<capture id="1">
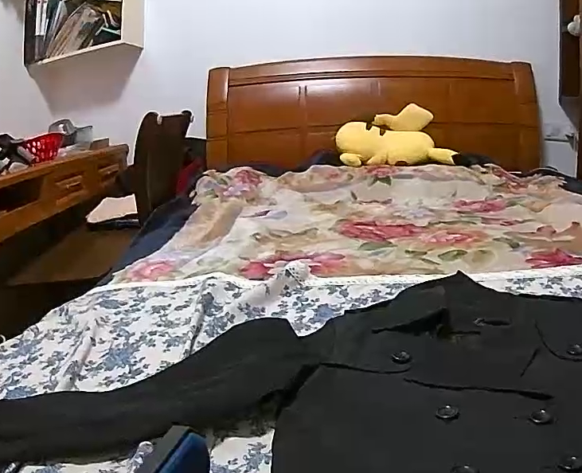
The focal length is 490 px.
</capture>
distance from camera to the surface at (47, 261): 1.44 metres
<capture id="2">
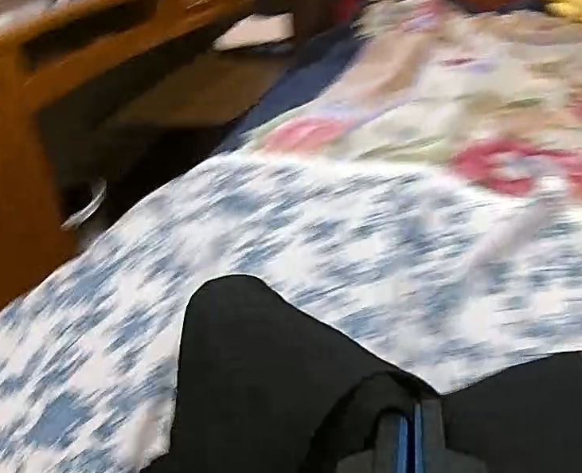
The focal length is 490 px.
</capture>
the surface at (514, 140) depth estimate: 0.60 metres
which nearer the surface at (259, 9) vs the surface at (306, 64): the surface at (306, 64)
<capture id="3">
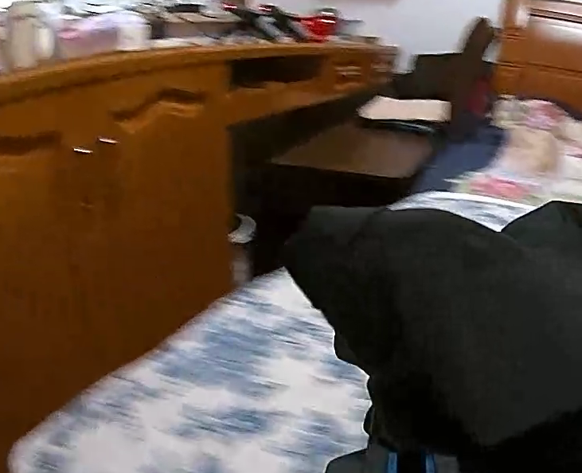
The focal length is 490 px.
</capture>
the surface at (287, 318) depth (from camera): 0.36 metres
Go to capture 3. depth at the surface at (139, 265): 0.84 metres
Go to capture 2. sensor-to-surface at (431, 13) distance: 1.19 metres
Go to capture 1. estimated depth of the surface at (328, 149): 1.90 metres
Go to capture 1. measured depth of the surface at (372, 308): 0.44 metres
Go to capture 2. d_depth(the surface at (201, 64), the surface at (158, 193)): 0.74 metres
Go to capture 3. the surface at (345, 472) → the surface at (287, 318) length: 0.27 metres
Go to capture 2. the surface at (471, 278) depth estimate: 0.37 metres
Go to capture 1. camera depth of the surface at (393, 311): 0.42 metres
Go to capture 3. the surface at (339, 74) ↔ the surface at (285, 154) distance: 0.33 metres
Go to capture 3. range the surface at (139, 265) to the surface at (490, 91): 1.26 metres
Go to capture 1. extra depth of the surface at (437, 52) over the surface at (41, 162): 0.27 metres
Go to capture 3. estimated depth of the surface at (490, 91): 1.52 metres
